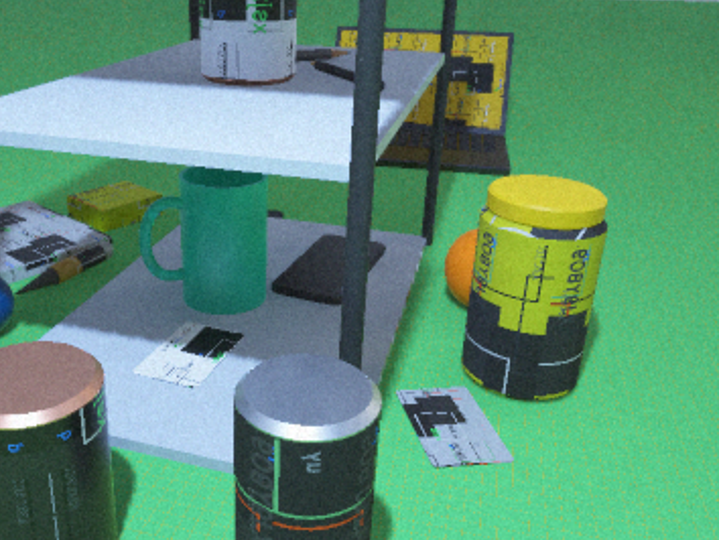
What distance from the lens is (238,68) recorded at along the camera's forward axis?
0.538 m

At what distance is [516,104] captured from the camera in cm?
155.3

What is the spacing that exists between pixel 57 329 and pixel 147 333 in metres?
0.074

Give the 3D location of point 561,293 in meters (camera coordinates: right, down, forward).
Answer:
(0.134, 0.015, 0.520)

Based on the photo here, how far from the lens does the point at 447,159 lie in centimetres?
110.3

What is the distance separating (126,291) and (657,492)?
44.1 centimetres

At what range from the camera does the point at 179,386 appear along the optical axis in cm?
52.6

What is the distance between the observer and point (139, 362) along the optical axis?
0.550 metres

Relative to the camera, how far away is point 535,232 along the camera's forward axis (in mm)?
506

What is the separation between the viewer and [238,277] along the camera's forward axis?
0.618 meters

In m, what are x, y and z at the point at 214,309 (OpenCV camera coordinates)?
(-0.124, 0.034, 0.626)

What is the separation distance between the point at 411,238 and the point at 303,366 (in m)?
0.481

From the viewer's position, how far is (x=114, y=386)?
0.519 meters

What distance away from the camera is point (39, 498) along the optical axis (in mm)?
333

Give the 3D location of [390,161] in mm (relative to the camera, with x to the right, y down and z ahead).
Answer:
(45, -158, 1090)
